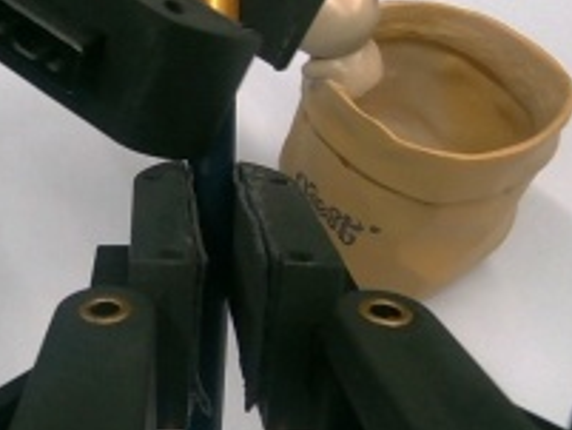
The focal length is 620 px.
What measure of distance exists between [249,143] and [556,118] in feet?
0.43

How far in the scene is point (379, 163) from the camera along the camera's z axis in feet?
0.62

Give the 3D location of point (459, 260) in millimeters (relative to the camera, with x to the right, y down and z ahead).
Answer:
(55, 15, 218)

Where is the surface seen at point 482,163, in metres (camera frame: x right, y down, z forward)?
(0.051, -0.014, 0.178)

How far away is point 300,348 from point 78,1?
5.3 centimetres

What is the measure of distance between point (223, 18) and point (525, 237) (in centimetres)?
20.7

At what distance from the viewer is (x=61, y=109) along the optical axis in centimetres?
28.9

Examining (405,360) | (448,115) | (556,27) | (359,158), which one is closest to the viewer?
(405,360)

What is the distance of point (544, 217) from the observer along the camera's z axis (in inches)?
10.49

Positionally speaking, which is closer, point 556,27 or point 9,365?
point 9,365

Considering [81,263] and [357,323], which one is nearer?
[357,323]

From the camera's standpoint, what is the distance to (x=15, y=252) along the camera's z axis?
23.5 centimetres

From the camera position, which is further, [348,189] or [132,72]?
[348,189]

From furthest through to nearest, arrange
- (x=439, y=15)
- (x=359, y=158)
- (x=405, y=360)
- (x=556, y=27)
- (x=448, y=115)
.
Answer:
(x=556, y=27)
(x=448, y=115)
(x=439, y=15)
(x=359, y=158)
(x=405, y=360)

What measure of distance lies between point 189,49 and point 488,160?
120 millimetres

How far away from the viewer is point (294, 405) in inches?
3.25

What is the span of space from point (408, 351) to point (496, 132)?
17.7 centimetres

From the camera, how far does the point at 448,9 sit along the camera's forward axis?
0.22m

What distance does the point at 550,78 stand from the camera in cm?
20.1

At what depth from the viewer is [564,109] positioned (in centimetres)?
18.8

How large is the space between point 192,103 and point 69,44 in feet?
0.06

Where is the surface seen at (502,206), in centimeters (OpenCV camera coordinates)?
(6.3, -0.3, 20.2)

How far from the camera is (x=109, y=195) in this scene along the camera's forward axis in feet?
0.85
